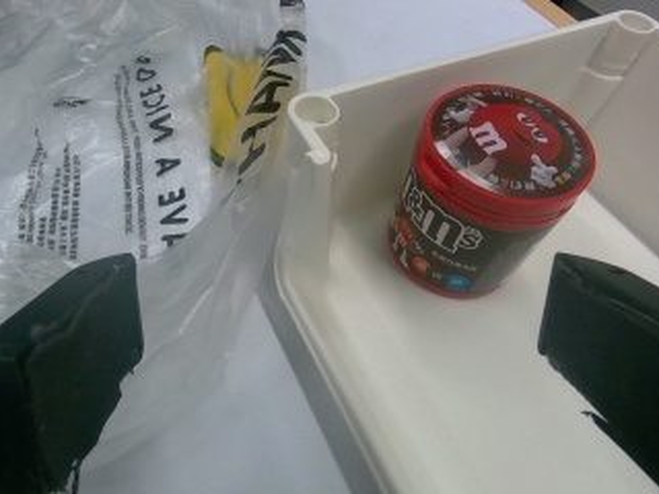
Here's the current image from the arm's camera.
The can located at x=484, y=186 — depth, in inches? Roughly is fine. Seen from the camera, the can located at x=484, y=186 lies at a depth of 6in.
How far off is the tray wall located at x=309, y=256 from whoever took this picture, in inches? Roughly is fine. The tray wall located at x=309, y=256 sits 7in from the camera.
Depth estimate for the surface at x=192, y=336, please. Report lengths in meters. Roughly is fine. From the lens, the surface at x=192, y=336 is about 0.14m away.
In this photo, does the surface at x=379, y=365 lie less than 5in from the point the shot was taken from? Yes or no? no
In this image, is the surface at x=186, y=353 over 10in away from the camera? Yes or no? no
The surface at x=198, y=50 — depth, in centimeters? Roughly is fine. The estimated depth of the surface at x=198, y=50 from the camera is 28cm.
